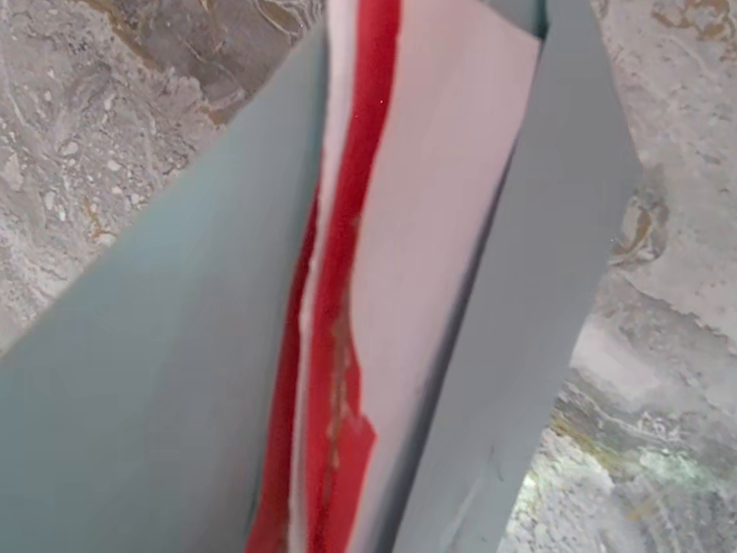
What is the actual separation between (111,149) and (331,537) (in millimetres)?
159

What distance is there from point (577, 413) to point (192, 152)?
0.139 meters

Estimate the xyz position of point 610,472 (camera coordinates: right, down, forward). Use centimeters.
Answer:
(7.0, 5.3, 20.3)

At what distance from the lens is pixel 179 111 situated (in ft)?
0.671

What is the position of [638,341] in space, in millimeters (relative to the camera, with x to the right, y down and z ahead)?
(78, 17, 202)

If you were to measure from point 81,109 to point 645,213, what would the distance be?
6.95 inches

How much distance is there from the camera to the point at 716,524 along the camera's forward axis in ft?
0.666

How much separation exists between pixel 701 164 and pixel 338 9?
165 millimetres

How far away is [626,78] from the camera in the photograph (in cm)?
20.1

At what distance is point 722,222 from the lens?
201 millimetres

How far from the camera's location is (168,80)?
20.4 centimetres

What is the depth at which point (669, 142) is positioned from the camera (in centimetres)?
20.1

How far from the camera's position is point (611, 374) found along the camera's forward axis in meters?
0.203

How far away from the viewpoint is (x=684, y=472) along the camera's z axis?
203 mm

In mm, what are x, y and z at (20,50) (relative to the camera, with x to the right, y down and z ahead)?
(-115, -70, 205)

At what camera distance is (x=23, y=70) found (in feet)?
0.674
